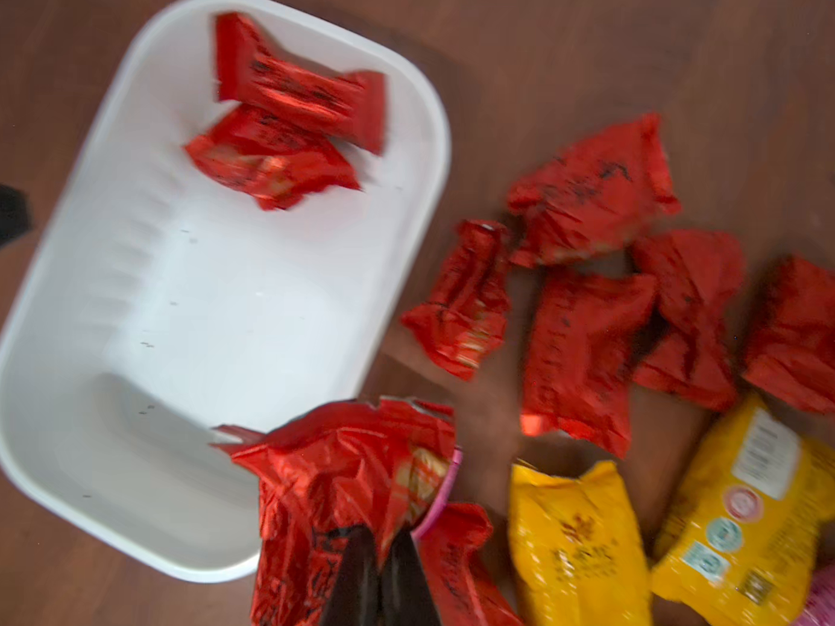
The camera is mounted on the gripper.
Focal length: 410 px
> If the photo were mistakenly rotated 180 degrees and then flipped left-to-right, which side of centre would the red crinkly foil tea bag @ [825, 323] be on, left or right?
right
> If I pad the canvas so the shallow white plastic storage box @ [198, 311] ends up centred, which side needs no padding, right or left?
right
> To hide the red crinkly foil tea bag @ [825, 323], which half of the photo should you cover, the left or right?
right
